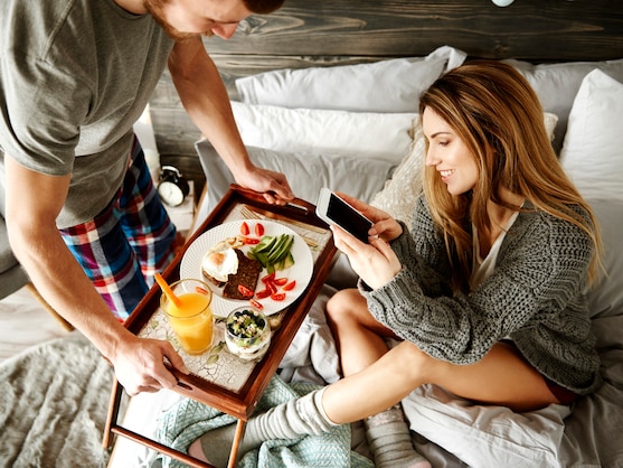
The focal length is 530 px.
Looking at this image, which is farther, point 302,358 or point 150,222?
point 150,222

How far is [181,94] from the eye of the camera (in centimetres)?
150

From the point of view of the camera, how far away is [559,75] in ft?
6.12

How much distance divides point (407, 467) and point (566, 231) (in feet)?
2.20

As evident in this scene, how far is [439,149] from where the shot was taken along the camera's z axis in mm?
1263

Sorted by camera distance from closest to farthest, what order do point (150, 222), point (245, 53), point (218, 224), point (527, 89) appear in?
1. point (527, 89)
2. point (218, 224)
3. point (150, 222)
4. point (245, 53)

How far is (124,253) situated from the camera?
162 centimetres

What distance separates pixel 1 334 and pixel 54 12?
1.64 m

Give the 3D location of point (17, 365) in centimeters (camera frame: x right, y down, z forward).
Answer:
(-112, 50, 201)

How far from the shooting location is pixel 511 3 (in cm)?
182

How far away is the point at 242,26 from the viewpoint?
1970 mm

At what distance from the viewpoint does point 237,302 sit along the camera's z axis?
1234 millimetres

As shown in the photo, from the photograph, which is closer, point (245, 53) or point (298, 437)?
point (298, 437)

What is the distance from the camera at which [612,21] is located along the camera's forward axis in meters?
1.85

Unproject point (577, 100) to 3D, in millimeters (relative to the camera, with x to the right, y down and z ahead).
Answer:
(880, -442, 1768)

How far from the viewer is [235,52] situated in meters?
2.06

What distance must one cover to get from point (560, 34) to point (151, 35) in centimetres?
147

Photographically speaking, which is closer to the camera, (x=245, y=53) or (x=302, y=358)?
(x=302, y=358)

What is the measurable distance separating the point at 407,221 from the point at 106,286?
94 cm

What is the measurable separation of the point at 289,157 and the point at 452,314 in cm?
86

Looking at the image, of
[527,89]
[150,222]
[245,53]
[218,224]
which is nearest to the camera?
[527,89]

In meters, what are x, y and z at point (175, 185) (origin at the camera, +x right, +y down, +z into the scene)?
(-0.58, -0.21, 2.25)

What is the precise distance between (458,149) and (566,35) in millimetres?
1012
